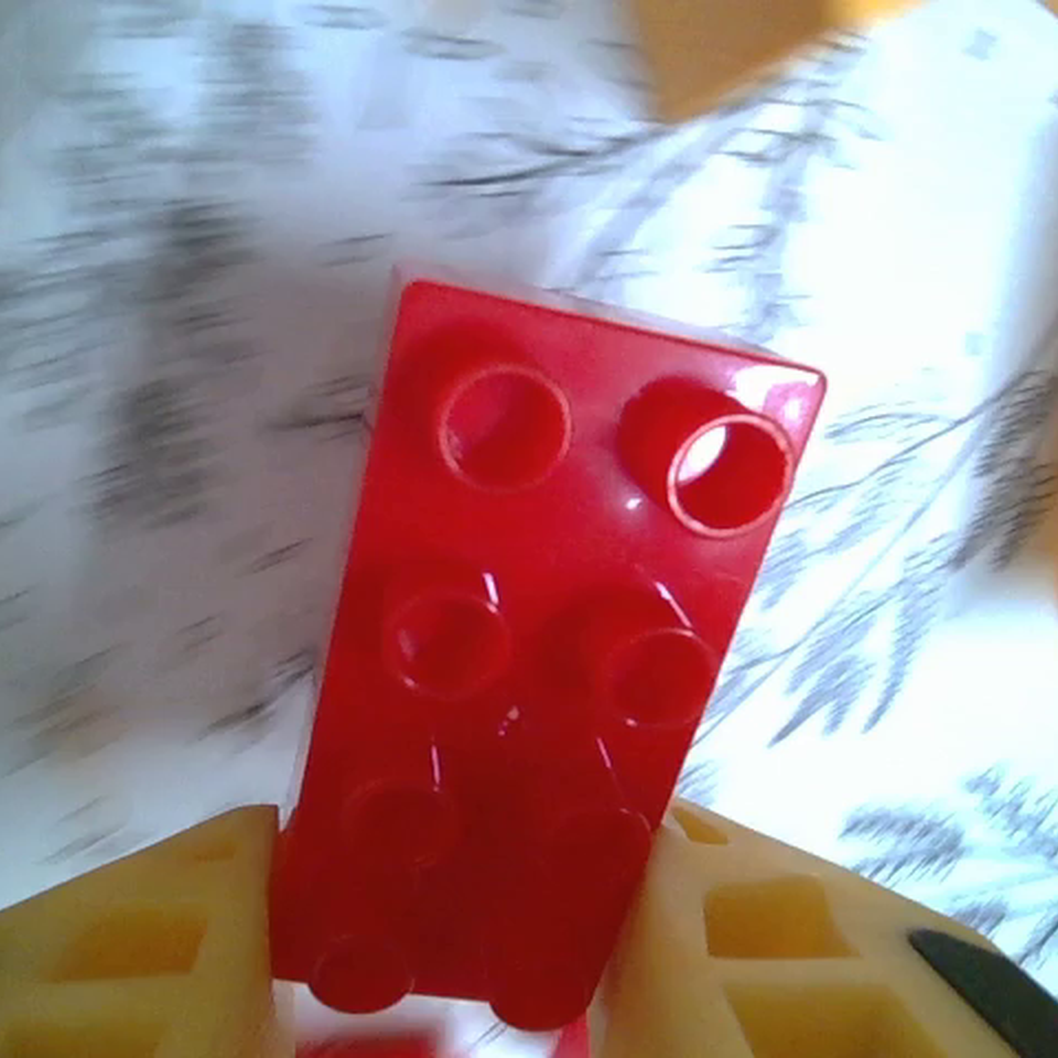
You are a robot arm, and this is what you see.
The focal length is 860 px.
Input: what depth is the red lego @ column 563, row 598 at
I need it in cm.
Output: approx. 6.5 centimeters
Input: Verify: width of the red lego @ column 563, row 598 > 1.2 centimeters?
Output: yes
